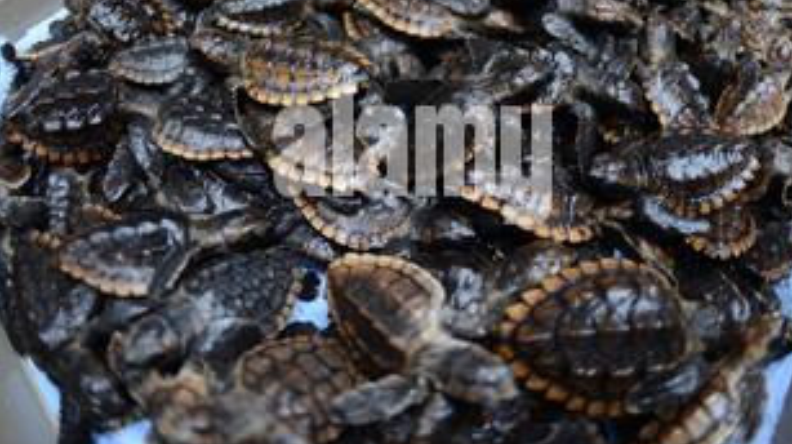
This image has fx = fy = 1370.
i need the depth for the baby sea turtle at pixel <210, 316>
(in cm) Use a full sentence.
The depth at the baby sea turtle at pixel <210, 316> is 34 centimetres.
How much further from the lens than the point at <398, 308> is the point at <99, 120>? (in cm) Use a full sentence.
From the camera, the point at <99, 120> is more distant than the point at <398, 308> by 5 centimetres.
Find the distance between the baby sea turtle at pixel <210, 316> and the point at <687, 114>. (in cm) Use a full sentence.
Going straight from the baby sea turtle at pixel <210, 316> to the point at <687, 114> covers 14 centimetres.
For this image, determine the depth of the point at <574, 194>. (in cm) Use a full sentence.
From where the picture was taken, the point at <574, 194> is about 36 centimetres away.
